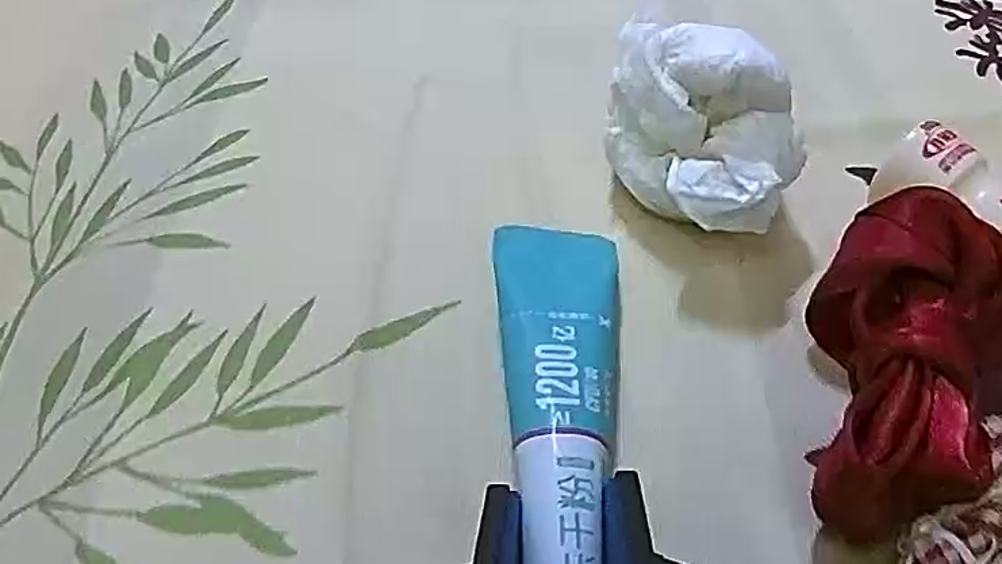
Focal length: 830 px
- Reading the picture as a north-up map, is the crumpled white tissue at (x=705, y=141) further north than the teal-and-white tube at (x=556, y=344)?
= yes
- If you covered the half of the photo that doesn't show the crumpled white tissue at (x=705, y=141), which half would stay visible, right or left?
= right
